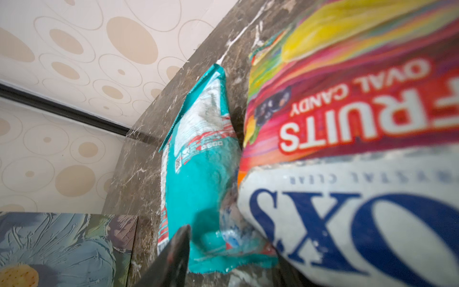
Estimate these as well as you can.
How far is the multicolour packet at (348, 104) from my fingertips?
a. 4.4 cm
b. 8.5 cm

b.

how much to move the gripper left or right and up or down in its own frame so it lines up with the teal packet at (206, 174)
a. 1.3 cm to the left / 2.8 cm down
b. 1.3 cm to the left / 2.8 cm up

b.

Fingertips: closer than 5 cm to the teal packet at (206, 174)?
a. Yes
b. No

a.

